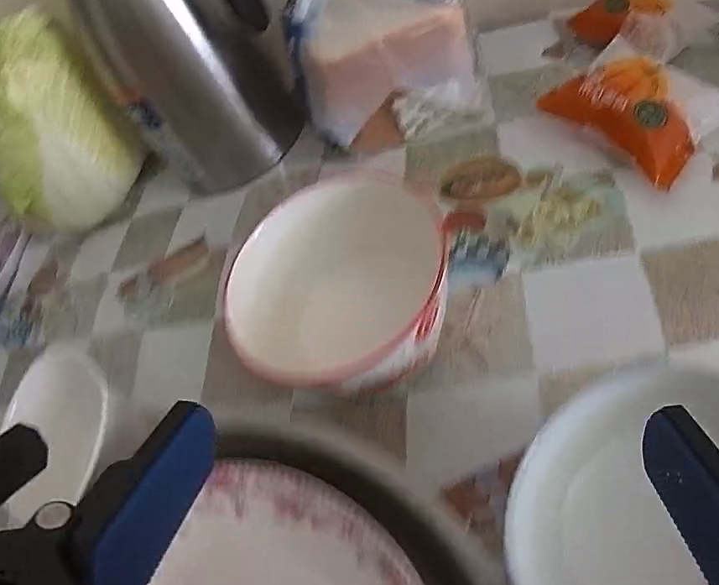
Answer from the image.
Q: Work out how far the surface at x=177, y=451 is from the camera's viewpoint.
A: 0.097 meters
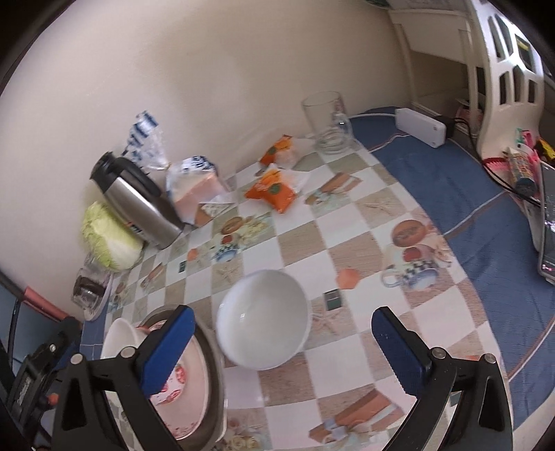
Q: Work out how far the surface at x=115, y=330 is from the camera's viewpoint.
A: 0.199 meters
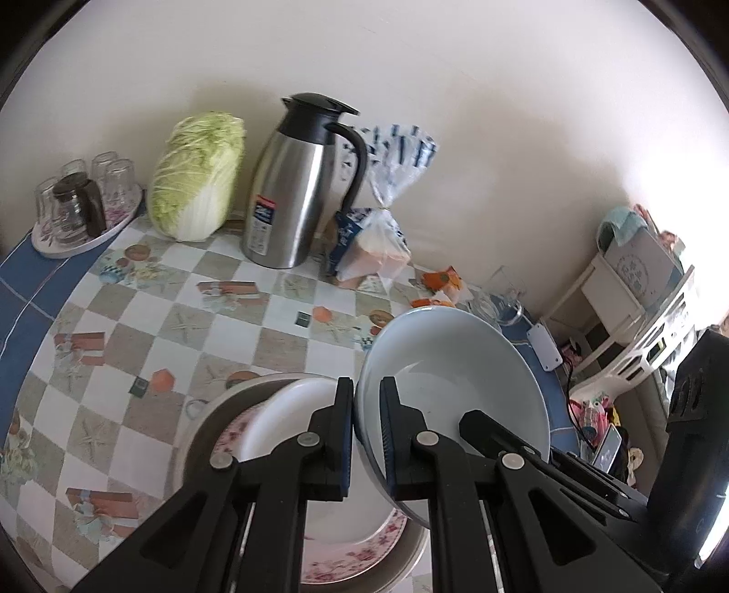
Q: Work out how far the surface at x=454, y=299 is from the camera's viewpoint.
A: 0.545 meters
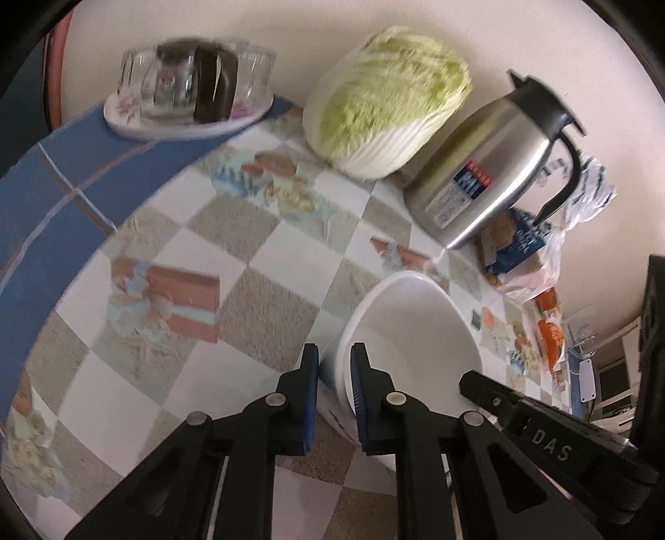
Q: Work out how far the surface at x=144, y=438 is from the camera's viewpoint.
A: 0.104 meters
